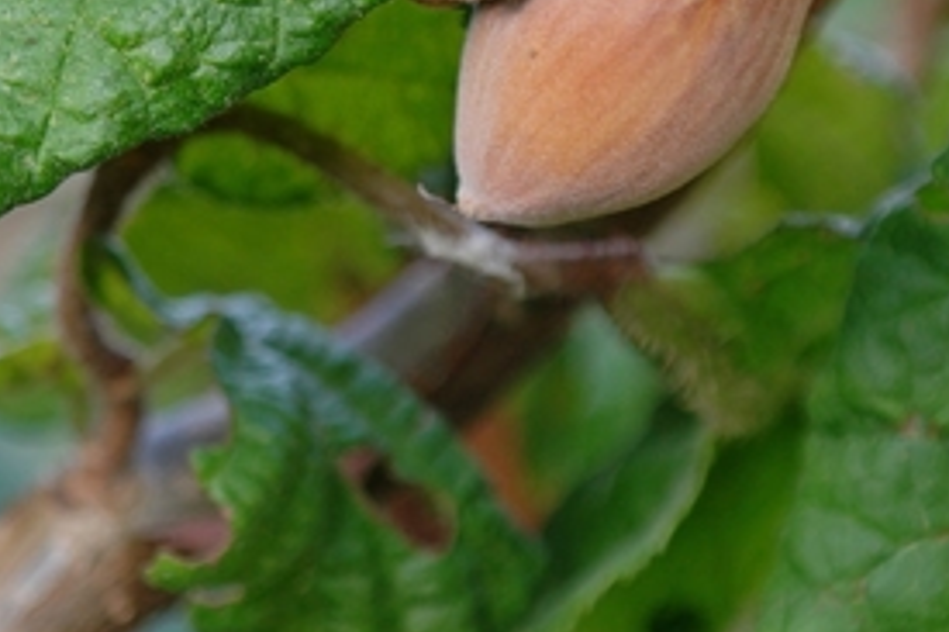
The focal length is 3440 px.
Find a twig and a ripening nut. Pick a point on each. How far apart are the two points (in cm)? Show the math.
Twig: at (450, 222), depth ~ 16.2 cm
Ripening nut: at (636, 29), depth ~ 15.1 cm
Gap across the image ~ 1.2 cm
Depth gap = 16.2 - 15.1 = 1.1 cm
Straight-line distance = sqrt(gap across the image**2 + depth gap**2) = sqrt(1.2**2 + 1.1**2) = 1.6 cm
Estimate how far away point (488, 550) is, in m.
0.17
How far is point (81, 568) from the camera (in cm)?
17.2
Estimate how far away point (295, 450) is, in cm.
16.5
